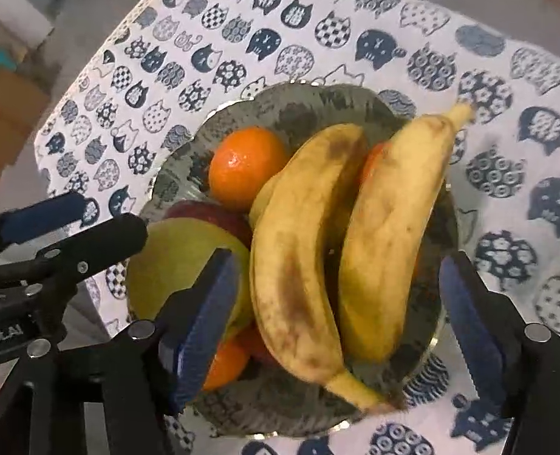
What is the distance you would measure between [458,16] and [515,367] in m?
0.280

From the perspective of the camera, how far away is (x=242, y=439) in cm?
24.8

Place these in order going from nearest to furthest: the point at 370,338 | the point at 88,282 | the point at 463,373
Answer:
1. the point at 370,338
2. the point at 463,373
3. the point at 88,282

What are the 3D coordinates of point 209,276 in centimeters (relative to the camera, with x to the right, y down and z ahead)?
(-2.0, 1.4, 10.7)

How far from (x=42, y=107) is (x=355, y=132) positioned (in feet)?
5.163

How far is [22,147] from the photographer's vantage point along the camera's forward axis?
1287 mm

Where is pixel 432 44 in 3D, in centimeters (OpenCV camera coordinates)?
(11.5, -13.9, 24.6)

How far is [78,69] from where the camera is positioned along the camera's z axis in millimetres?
1319

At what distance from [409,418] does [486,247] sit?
11.6 cm

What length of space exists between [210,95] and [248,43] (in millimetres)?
68

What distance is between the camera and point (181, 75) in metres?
0.394

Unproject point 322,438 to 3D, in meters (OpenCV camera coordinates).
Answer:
(0.022, 0.143, 0.223)

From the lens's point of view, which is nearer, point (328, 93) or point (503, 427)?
point (503, 427)

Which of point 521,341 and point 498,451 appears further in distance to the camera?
point 498,451

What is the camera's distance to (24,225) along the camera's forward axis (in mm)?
184

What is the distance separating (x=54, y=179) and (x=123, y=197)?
5.38 inches

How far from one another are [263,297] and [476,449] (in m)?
0.165

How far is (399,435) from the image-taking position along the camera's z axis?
0.197 m

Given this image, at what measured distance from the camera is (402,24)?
10.20 inches

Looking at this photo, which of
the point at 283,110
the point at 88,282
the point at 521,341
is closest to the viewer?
the point at 521,341

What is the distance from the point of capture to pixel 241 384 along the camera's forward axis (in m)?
0.265

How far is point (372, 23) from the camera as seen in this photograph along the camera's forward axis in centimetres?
27.7
